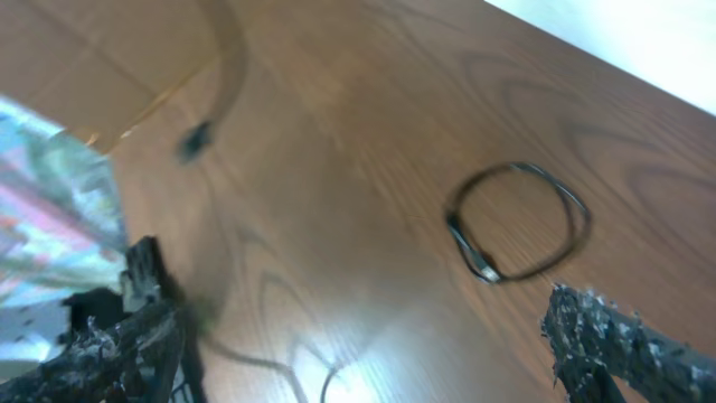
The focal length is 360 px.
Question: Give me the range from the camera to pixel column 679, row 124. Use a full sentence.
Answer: Along the camera's viewing axis, pixel column 679, row 124 is 42.1 cm out.

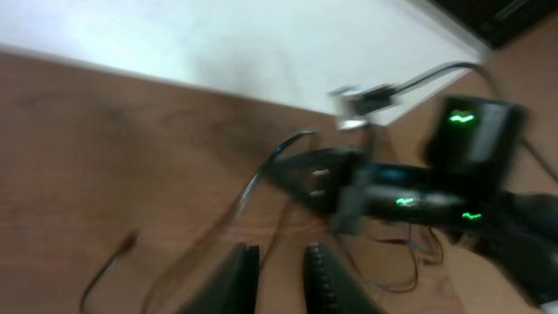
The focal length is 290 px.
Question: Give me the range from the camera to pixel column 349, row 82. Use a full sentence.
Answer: Along the camera's viewing axis, pixel column 349, row 82 is 77.5 cm out.

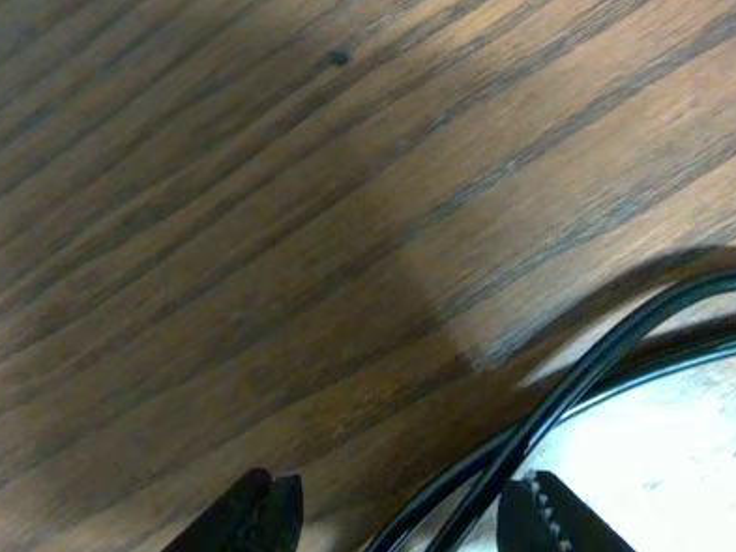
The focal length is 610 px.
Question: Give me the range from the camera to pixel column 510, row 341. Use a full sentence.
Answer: Along the camera's viewing axis, pixel column 510, row 341 is 10.4 cm out.

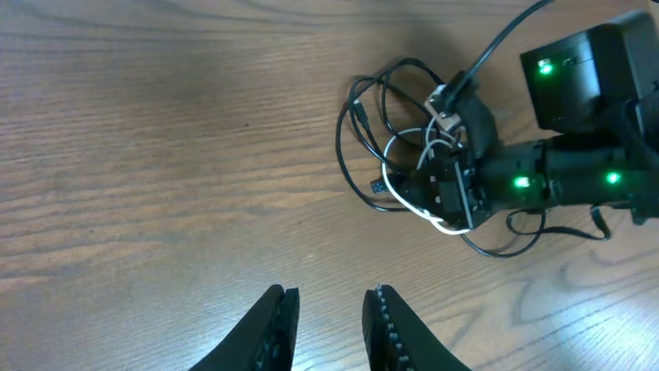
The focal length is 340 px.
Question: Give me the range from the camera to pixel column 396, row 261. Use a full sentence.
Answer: Along the camera's viewing axis, pixel column 396, row 261 is 37.6 cm out.

